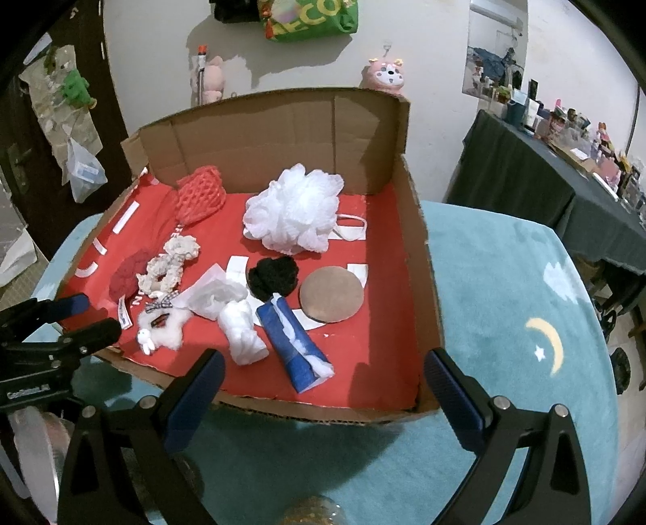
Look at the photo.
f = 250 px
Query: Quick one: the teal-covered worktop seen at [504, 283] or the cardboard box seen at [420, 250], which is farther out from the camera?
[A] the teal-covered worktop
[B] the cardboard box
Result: [A] the teal-covered worktop
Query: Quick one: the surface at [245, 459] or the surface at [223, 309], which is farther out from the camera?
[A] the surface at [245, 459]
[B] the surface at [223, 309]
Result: [B] the surface at [223, 309]
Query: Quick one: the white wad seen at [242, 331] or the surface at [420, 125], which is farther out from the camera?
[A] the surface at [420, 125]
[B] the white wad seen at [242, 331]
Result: [A] the surface at [420, 125]
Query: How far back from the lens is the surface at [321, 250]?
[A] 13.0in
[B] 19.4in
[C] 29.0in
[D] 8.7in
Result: [D] 8.7in
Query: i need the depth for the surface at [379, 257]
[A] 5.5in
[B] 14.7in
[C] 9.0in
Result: [C] 9.0in
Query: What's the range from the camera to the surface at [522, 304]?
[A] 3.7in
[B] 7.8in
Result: [B] 7.8in
